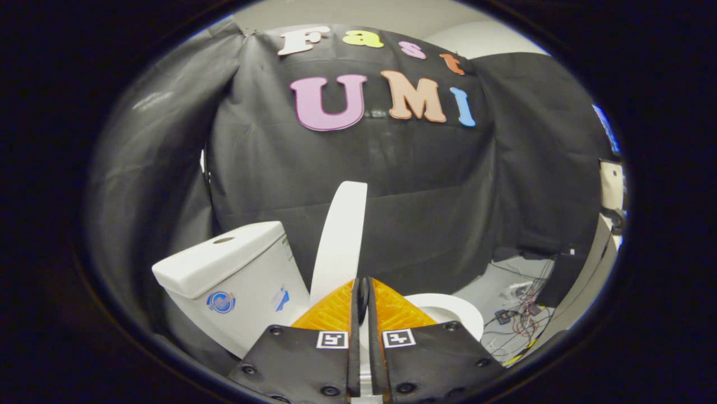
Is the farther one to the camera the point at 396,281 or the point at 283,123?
the point at 396,281

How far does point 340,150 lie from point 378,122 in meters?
0.21

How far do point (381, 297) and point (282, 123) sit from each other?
28.12 inches

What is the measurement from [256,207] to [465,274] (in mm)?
1128

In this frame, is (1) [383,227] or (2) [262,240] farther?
(1) [383,227]

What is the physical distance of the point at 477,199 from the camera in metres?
0.88

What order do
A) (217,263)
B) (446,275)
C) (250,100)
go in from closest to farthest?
(217,263) < (250,100) < (446,275)

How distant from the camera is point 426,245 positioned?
0.80 metres

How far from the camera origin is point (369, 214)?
0.69 m

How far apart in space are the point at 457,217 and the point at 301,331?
0.93m

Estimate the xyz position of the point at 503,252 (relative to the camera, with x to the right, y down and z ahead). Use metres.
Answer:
(1.021, 0.358, 1.007)

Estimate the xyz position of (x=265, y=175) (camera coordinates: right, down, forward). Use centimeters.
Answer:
(-34.3, -13.8, 57.0)

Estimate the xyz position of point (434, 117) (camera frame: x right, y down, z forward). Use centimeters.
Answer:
(33.6, -49.2, 70.9)

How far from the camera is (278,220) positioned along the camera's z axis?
591 mm

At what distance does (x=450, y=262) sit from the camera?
2.832 feet

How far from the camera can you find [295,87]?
0.55 meters

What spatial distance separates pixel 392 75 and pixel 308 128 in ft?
1.59

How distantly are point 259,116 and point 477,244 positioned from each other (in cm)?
130.4

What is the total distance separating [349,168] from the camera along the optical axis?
26.00 inches

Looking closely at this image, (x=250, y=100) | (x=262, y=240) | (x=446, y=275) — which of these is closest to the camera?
(x=262, y=240)

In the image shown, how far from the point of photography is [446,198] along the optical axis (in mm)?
805

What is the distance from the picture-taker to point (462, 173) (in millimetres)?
816

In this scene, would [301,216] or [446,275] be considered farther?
[446,275]
